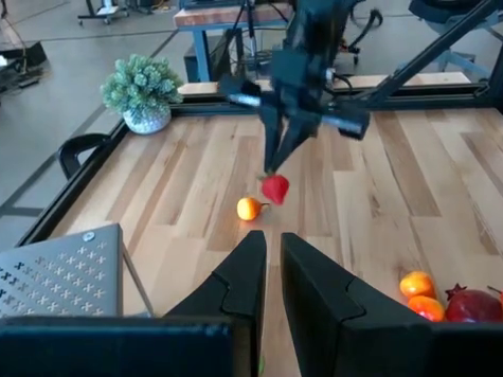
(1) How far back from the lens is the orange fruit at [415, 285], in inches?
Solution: I'd say 13.6 inches.
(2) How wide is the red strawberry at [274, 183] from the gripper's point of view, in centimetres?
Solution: Approximately 3.0 centimetres.
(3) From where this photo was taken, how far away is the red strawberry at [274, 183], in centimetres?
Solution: The red strawberry at [274, 183] sits about 38.2 centimetres away.
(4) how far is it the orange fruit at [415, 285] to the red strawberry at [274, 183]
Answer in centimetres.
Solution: It comes to 17.7 centimetres.
